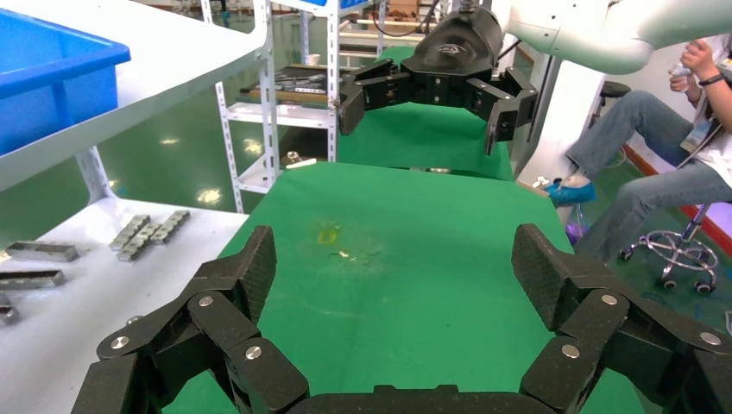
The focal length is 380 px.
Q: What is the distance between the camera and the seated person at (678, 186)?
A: about 49.5 inches
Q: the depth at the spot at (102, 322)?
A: about 21.5 inches
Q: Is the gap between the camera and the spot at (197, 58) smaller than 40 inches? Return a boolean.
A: true
